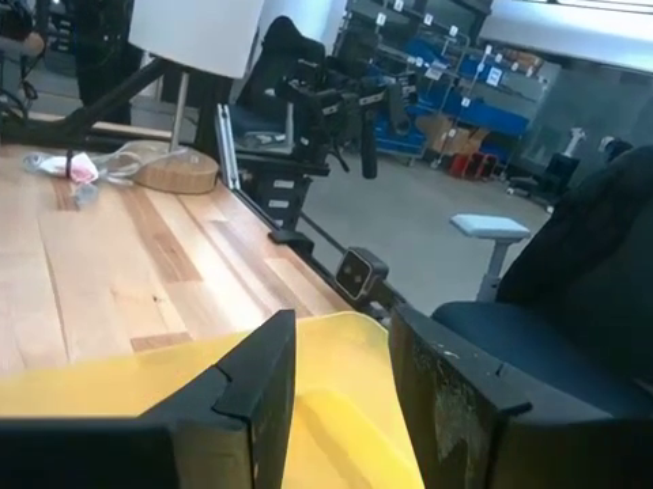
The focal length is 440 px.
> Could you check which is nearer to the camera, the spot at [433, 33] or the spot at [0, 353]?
the spot at [0, 353]
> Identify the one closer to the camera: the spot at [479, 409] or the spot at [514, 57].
the spot at [479, 409]
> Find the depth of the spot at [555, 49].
around 458.8 centimeters
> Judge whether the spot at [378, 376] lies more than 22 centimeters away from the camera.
yep
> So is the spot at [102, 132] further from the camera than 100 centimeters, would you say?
nope
